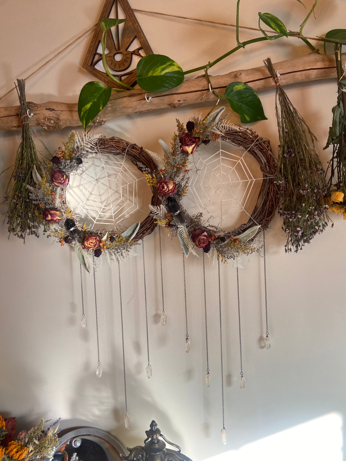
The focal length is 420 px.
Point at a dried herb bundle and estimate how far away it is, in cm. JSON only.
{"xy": [298, 175], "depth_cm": 72.7}
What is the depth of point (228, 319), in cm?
85.0
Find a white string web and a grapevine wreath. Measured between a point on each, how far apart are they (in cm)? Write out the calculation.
White string web: pixel (224, 185), depth ≈ 82.5 cm
Grapevine wreath: pixel (67, 216), depth ≈ 82.1 cm
Gap across the image ≈ 31.1 cm
Depth gap = 82.5 − 82.1 = 0.4 cm
Distance = √(gap across the image² + depth gap²) = √(31.1² + 0.4²) = 31.1 cm
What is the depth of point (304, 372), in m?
0.82
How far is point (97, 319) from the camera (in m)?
0.92
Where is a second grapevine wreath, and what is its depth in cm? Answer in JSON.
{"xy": [179, 187], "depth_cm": 78.2}
